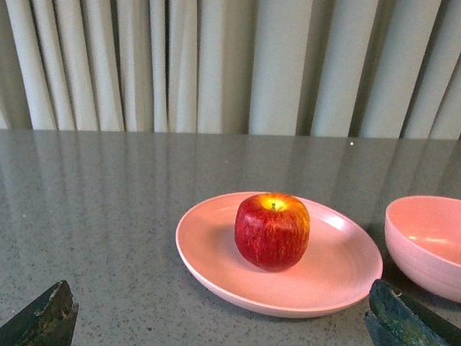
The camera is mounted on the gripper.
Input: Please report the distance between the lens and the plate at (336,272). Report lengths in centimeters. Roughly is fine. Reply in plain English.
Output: The z-distance from the camera to the plate at (336,272) is 34 centimeters.
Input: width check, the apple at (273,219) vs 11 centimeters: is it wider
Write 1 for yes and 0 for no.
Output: 0
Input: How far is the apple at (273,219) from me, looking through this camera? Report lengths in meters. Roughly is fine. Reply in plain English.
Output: The range from the camera to the apple at (273,219) is 0.30 meters.
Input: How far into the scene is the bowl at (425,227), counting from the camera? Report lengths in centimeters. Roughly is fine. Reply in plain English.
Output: Along the camera's viewing axis, the bowl at (425,227) is 37 centimeters out.
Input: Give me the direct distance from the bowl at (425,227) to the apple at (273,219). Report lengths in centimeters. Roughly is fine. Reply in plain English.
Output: The estimated distance from the apple at (273,219) to the bowl at (425,227) is 19 centimeters.
